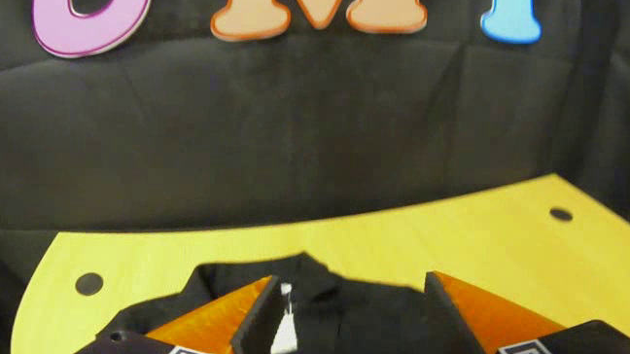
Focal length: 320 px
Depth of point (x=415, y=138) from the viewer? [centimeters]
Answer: Roughly 52.6 centimeters.
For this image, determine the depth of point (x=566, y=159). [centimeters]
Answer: Roughly 58.2 centimeters.
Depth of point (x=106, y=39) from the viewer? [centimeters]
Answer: Roughly 34.2 centimeters.
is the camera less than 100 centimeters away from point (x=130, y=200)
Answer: Yes.
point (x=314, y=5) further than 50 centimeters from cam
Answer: No.
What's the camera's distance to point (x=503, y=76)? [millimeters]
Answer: Roughly 463 millimeters.
